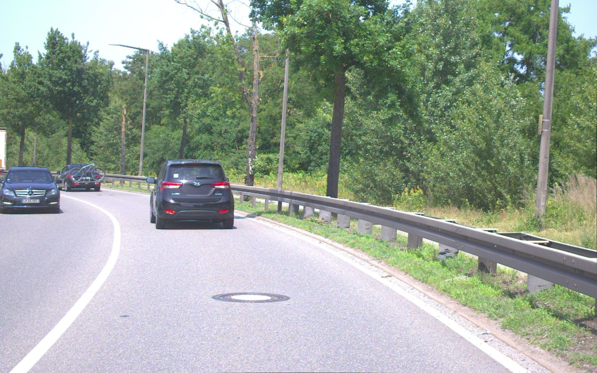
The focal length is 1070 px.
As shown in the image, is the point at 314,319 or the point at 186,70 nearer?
the point at 314,319

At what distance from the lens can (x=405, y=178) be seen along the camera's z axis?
122ft

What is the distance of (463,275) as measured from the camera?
1307cm

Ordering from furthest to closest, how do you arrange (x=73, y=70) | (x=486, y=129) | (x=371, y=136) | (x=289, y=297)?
1. (x=73, y=70)
2. (x=371, y=136)
3. (x=486, y=129)
4. (x=289, y=297)

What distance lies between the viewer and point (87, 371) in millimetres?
7777

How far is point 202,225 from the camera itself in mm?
24616

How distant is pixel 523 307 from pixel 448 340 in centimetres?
130

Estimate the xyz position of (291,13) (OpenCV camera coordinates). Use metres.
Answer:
(-0.11, -4.15, 26.28)

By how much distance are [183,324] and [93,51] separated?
6489cm

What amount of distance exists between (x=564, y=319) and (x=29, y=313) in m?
5.14

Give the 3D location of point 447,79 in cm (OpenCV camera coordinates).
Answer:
(529, -360, 3727)

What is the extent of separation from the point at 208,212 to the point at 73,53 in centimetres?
5030

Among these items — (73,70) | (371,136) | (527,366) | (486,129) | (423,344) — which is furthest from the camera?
(73,70)

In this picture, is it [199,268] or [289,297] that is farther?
[199,268]

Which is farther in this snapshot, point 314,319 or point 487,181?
point 487,181

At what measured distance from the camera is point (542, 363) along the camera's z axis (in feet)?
26.2

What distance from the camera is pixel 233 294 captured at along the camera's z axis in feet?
40.2

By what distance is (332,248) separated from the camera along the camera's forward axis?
1827 centimetres

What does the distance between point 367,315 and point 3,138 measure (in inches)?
2766

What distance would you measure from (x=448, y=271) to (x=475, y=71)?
24.0m

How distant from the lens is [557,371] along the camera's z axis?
25.2 ft

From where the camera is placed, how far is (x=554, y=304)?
33.8 ft

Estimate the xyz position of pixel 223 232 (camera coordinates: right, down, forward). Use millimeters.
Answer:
(-1535, 1039, 22436)
